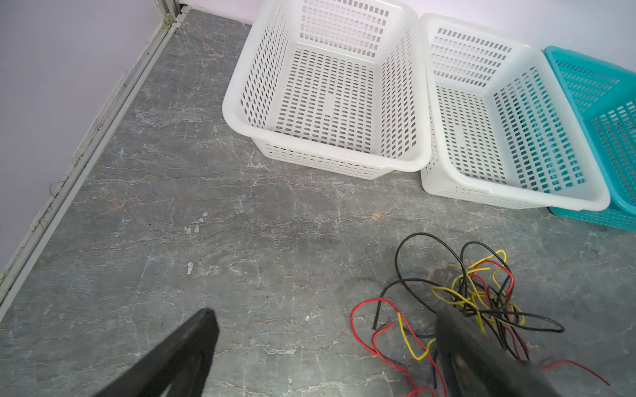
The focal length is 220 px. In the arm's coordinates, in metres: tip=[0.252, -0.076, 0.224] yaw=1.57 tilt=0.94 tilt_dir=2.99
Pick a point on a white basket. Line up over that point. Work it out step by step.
White basket: pixel (323, 98)
Spot straight below the gripper: (287, 317)
Error right in the image ≈ 0.048 m
Error up in the image ≈ 0.347 m
Image right, in the arm's axes = (cos(yaw), sin(yaw)) = (cos(1.57), sin(1.57)) = (0.001, 1.000)
Image up, in the arm's axes = (-sin(yaw), cos(yaw)) = (-1.000, 0.001)
Move = error right · image right + error up · image up = 0.048 · (0.001, 1.000) + 0.347 · (-1.000, 0.001) = (-0.347, 0.048) m
Target = tip + move = (0.252, -0.076) + (-0.347, 0.048) = (-0.095, -0.028) m
Distance to move = √((-0.347)² + 0.048²) = 0.350 m
Lined up to begin with (within 0.02 m)? 0.350 ≥ 0.02, so no
